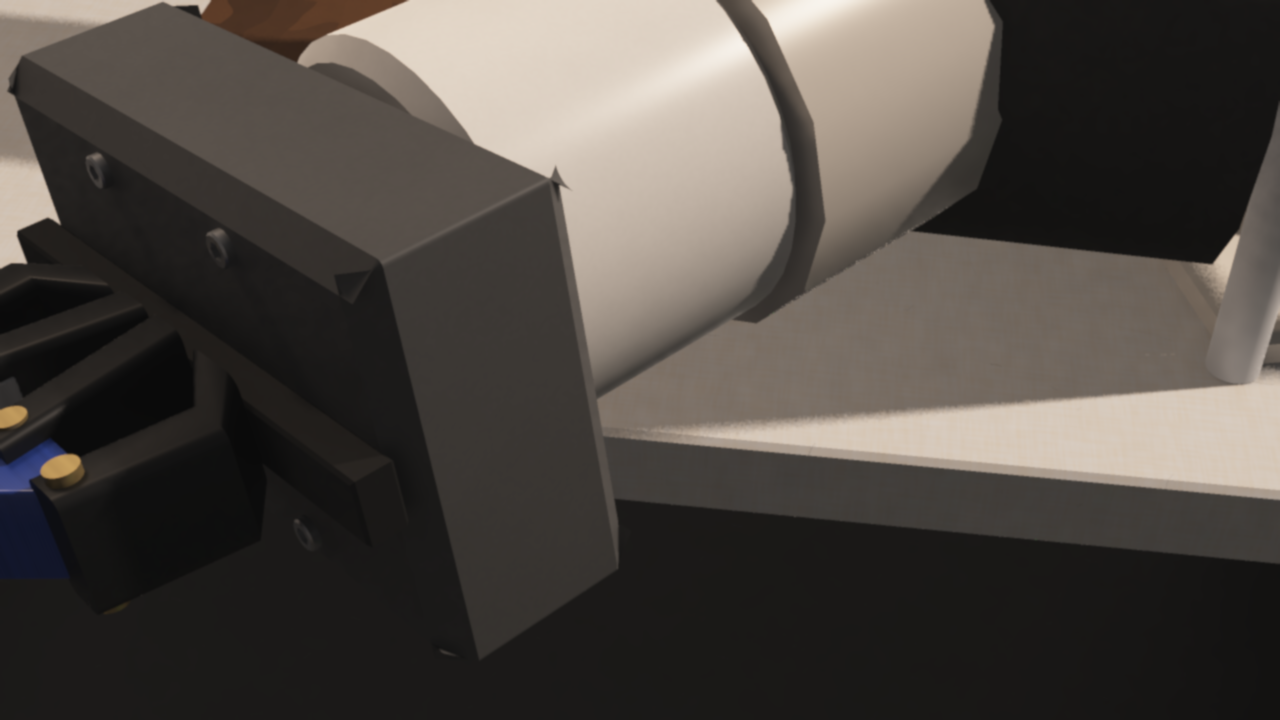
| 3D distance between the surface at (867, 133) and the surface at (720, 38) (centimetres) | 2.7 |
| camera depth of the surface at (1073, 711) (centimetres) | 144.1 |
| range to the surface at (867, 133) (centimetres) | 25.3 |
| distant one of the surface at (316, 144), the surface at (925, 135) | surface at (925, 135) |
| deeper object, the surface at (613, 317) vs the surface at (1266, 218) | surface at (1266, 218) |
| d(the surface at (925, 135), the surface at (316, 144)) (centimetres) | 9.7 |
